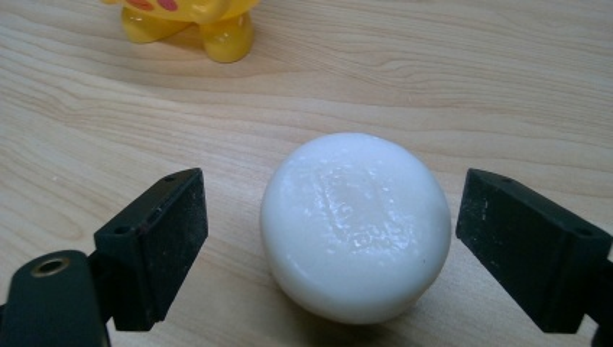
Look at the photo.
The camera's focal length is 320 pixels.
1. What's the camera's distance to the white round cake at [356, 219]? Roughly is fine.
~0.10 meters
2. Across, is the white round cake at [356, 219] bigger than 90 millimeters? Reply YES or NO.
NO
